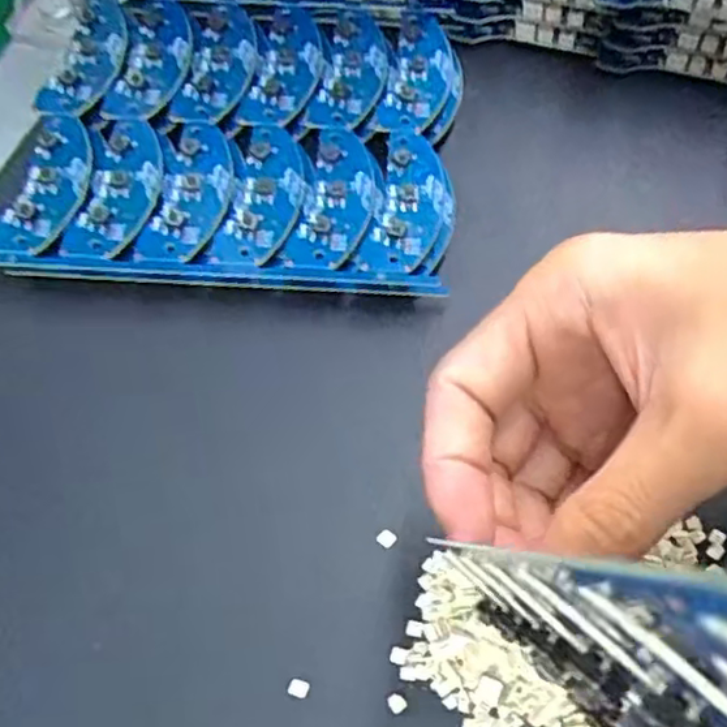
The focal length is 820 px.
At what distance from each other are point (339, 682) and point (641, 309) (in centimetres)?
14.2

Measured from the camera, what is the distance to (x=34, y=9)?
1.238 ft

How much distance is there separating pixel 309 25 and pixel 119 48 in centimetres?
7.6

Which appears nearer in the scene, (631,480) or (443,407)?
(631,480)

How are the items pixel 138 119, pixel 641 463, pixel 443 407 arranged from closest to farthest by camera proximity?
1. pixel 641 463
2. pixel 443 407
3. pixel 138 119

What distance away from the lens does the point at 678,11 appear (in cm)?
32.3

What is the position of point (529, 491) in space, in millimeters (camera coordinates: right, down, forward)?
(45, 34, 213)

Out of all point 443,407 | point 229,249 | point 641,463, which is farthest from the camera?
point 229,249

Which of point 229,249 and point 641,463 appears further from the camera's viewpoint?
point 229,249

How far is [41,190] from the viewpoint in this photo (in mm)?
316

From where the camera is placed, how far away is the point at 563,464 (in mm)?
217

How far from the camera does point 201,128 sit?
0.328m

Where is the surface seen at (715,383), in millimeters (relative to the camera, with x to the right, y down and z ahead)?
(73, 4, 163)

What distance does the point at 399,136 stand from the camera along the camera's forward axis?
32.0 centimetres

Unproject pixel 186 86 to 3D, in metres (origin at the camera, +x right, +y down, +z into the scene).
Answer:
(-0.067, -0.106, 0.335)

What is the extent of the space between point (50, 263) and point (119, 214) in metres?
0.030

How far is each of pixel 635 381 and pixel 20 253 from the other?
0.221 meters

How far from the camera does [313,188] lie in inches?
12.23

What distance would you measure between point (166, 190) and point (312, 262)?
0.063 metres

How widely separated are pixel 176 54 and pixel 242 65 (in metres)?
0.027

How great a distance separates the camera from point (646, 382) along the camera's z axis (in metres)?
0.179

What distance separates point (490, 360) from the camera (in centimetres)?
19.2

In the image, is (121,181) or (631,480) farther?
(121,181)
